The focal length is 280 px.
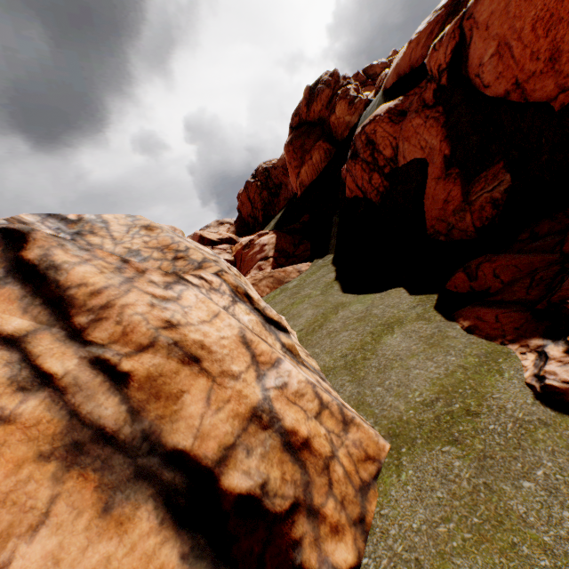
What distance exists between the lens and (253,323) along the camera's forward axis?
22.5 feet

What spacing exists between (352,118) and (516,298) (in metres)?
24.5

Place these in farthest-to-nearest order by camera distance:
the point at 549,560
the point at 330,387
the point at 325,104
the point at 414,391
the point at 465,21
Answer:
the point at 325,104 → the point at 465,21 → the point at 330,387 → the point at 414,391 → the point at 549,560

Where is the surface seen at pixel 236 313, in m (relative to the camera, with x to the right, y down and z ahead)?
(-1.12, 0.67, 6.61)

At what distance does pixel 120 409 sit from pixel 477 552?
4.98 m

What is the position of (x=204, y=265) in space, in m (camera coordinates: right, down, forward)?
(-2.14, -0.51, 7.66)

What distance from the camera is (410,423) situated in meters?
5.70

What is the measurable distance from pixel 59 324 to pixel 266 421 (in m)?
3.42

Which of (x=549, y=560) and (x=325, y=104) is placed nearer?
(x=549, y=560)

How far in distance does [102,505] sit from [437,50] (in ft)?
59.5

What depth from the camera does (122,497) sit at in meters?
3.23

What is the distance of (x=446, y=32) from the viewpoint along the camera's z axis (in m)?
11.9

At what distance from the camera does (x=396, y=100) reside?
15258 mm

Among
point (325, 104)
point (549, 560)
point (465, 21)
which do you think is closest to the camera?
point (549, 560)

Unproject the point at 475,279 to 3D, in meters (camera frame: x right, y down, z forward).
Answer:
(6.00, -0.15, 8.95)

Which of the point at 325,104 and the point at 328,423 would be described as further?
the point at 325,104

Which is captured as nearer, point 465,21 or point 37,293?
point 37,293

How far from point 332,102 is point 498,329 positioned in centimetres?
2818

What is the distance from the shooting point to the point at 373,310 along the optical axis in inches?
413

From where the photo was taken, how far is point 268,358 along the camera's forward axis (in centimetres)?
562

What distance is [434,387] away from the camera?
6.20 m

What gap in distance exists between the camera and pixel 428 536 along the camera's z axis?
402cm

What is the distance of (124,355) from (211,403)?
1.46 meters
